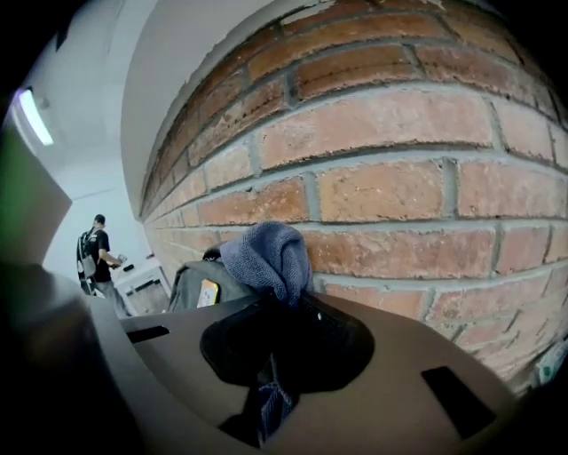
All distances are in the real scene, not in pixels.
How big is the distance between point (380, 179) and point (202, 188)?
0.865 feet

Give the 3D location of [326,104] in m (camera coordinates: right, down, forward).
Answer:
(0.031, -0.106, 0.091)

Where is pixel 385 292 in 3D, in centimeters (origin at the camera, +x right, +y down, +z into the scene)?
(9.5, 6.6, 11.0)

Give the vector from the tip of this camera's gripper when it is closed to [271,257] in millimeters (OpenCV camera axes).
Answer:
(-9, -29, -3)

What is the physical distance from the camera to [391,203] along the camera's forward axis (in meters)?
0.091

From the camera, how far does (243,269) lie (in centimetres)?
10.1

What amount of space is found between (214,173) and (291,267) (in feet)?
0.617

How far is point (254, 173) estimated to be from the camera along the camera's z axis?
0.149 meters

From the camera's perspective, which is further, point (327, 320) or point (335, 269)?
point (335, 269)

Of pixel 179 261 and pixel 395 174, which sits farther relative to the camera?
pixel 179 261

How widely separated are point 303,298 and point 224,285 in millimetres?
102

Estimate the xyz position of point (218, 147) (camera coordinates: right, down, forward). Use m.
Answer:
(-0.106, -0.117, 0.167)

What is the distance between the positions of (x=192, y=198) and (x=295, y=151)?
0.254 m

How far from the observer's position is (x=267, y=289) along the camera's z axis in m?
0.098

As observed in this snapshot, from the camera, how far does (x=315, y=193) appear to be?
121mm

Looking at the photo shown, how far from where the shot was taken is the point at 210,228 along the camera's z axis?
0.777 ft

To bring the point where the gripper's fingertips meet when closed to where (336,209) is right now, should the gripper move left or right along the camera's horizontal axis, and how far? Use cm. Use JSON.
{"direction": "right", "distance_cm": 4.8}

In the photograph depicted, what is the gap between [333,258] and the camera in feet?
0.426

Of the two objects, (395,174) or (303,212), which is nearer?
(395,174)

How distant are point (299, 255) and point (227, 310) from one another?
0.203ft

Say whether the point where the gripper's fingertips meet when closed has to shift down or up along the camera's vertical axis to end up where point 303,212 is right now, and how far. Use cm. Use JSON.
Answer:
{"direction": "up", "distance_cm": 6.7}

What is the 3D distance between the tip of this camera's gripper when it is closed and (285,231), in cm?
4.9

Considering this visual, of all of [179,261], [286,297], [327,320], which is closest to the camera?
[327,320]

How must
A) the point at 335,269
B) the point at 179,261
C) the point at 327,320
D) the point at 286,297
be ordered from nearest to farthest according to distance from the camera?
the point at 327,320, the point at 286,297, the point at 335,269, the point at 179,261

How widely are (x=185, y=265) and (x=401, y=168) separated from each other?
1.033 feet

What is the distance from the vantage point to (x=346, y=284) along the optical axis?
13.0cm

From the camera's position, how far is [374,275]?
0.113m
